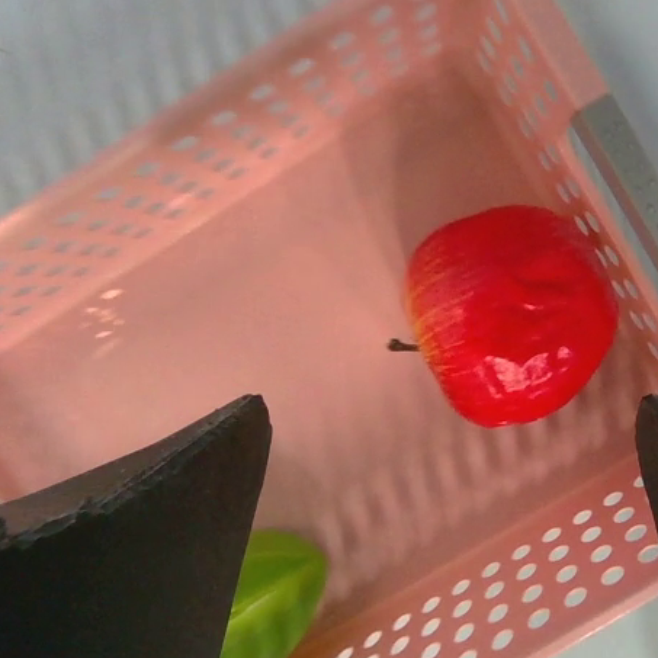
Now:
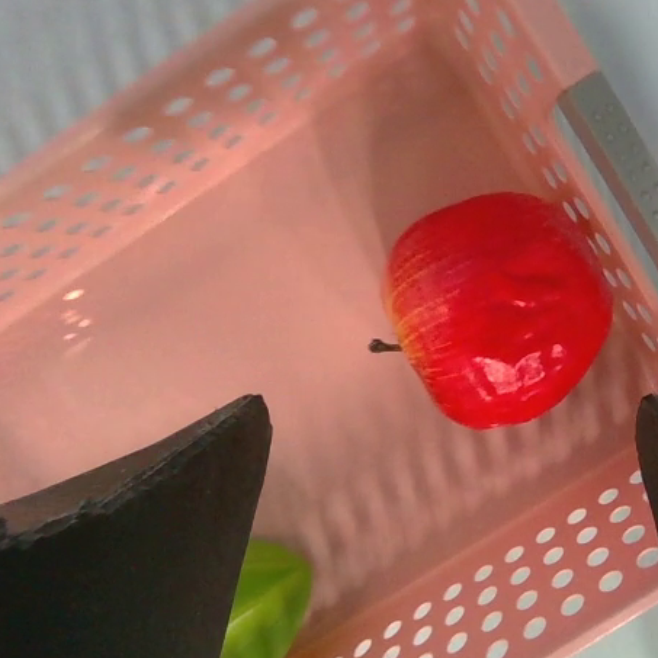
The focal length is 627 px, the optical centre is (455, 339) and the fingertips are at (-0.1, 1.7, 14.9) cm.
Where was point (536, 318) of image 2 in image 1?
[544, 321]
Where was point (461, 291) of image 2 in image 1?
[474, 294]
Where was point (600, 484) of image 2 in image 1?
[605, 487]
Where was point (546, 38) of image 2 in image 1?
[561, 63]
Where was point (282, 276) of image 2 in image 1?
[307, 279]
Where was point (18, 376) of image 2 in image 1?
[56, 369]
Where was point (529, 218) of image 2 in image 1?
[540, 229]
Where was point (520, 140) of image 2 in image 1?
[536, 157]
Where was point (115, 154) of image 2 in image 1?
[163, 161]
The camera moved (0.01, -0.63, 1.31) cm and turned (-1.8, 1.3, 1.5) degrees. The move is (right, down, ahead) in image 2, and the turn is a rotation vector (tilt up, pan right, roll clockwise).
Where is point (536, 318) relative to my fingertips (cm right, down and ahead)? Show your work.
Same point in image 1: (544, 321)
Lens distortion: small
Without the rotation = (544, 321) rotated by (1.8, -1.3, -1.5) degrees = (529, 299)
Disparity in y = 299 − 318 = -19 px
Pixels from centre = 299 − 339 = -40 px
Depth = (focal length × move down − pixels from centre × move ahead) / disparity = (627 × (-0.63) − (-40) × 1.31) / (-19) = (-395.01 − (-52.4)) / (-19) = -342.61 / (-19) = 18.0 cm
Right of the camera = (x − centre x) × depth / focal length = (536 − 455) × 18.0 / 627 = 2.3 cm
Down from the camera = (y − centre y) × depth / focal length = (318 − 339) × 18.0 / 627 = -0.6 cm
From the fingertips = (right, down, depth) − fingertips = (2.3, -0.6, 18.0) − (-0.1, 1.7, 14.9) = (2.4, -2.3, 3.1) cm
If I closed now, would that point be between the fingertips? no
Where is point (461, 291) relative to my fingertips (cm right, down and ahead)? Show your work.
Same point in image 1: (474, 294)
Lens distortion: small
Without the rotation = (474, 294) rotated by (1.8, -1.3, -1.5) degrees = (458, 274)
Disparity in y = 274 − 291 = -17 px
Pixels from centre = 274 − 339 = -65 px
Depth = (focal length × move down − pixels from centre × move ahead) / disparity = (627 × (-0.63) − (-65) × 1.31) / (-17) = (-395.01 − (-85.15)) / (-17) = -309.86 / (-17) = 18.2 cm
Right of the camera = (x − centre x) × depth / focal length = (461 − 455) × 18.2 / 627 = 0.2 cm
Down from the camera = (y − centre y) × depth / focal length = (291 − 339) × 18.2 / 627 = -1.4 cm
From the fingertips = (right, down, depth) − fingertips = (0.2, -1.4, 18.2) − (-0.1, 1.7, 14.9) = (0.3, -3.1, 3.3) cm
If I closed now, would that point be between the fingertips? no
